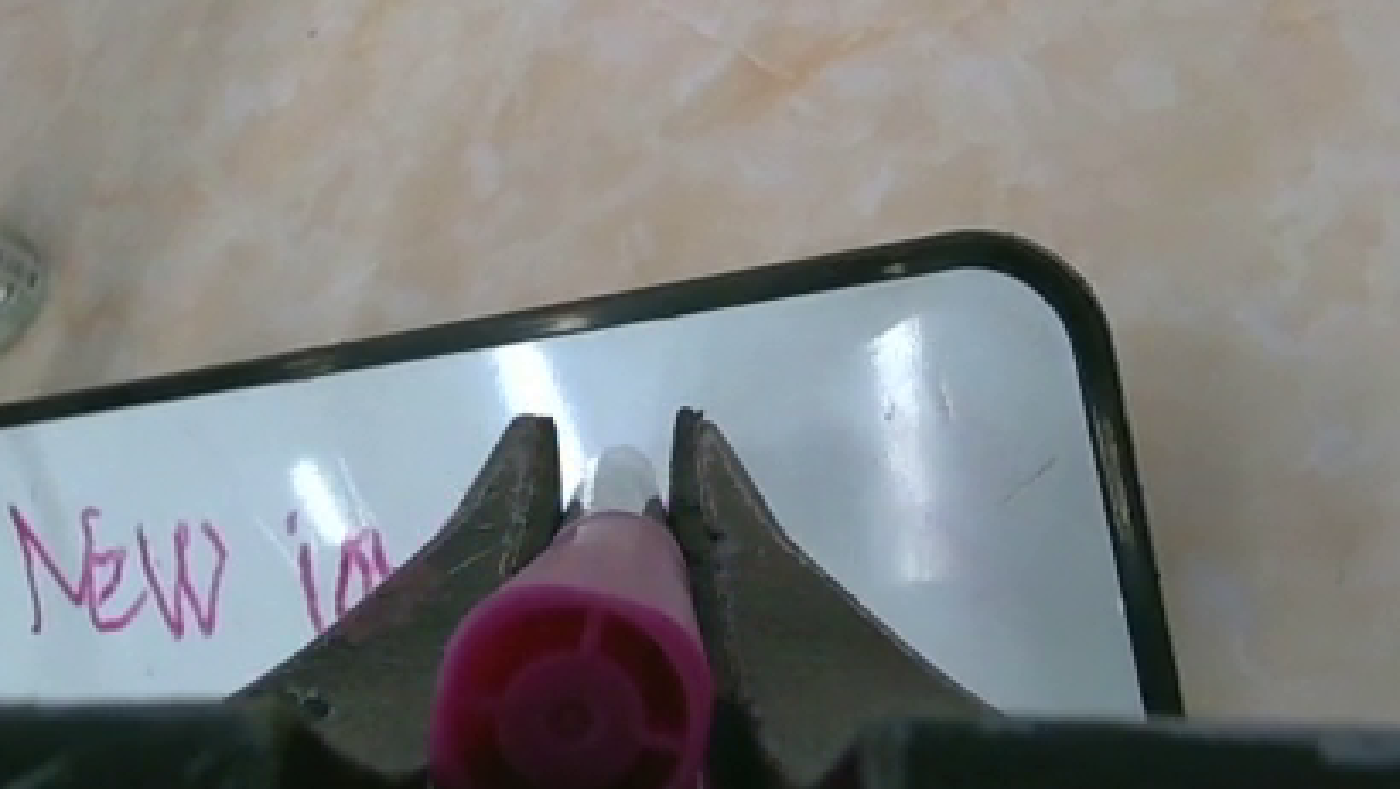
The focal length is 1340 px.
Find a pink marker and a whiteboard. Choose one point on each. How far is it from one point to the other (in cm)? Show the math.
Pink marker: at (575, 695), depth ≈ 6.9 cm
Whiteboard: at (151, 541), depth ≈ 29.6 cm
Difference across the image ≈ 11.6 cm
Depth difference = 29.6 - 6.9 = 22.7 cm
Straight-line distance = √(difference across the image² + depth difference²) = √(11.6² + 22.7²) = 25.5 cm
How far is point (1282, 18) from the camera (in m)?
0.36
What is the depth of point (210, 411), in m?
0.28
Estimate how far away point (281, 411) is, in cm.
27.2
